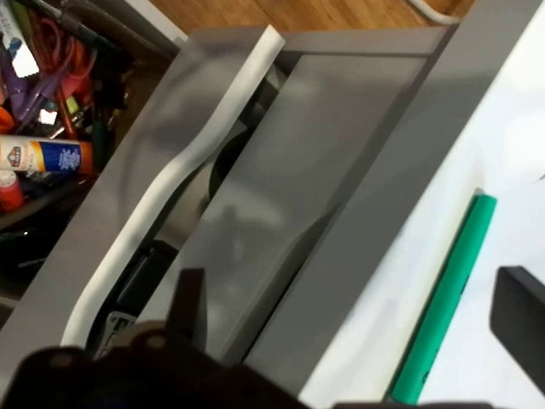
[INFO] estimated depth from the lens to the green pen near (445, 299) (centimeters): 21.9
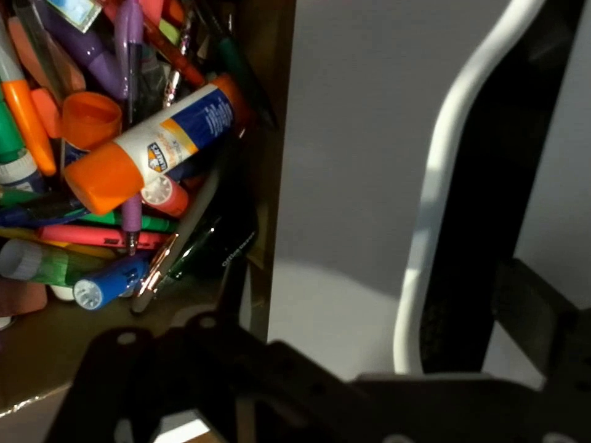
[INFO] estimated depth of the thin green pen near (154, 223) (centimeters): 27.0
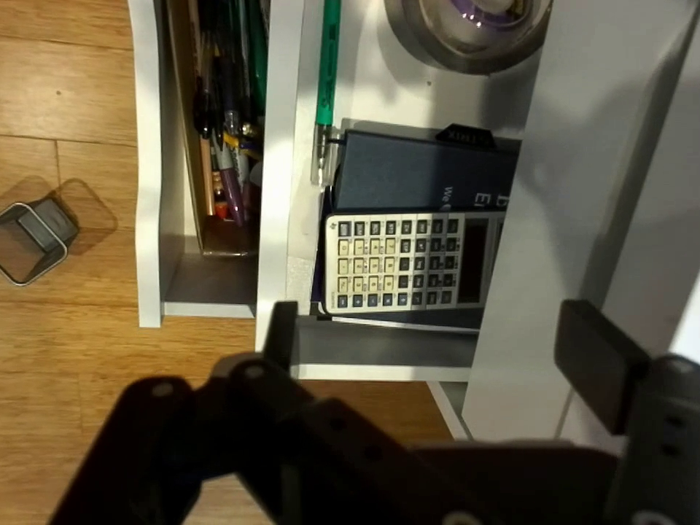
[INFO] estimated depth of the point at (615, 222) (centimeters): 21.2
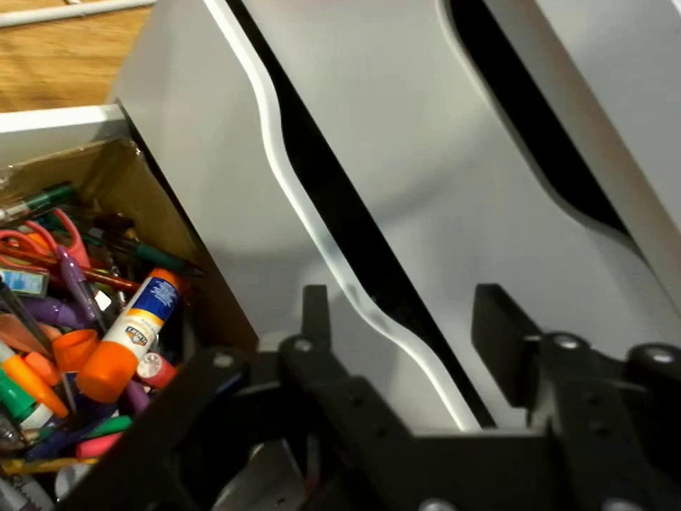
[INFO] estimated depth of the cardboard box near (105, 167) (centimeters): 37.0
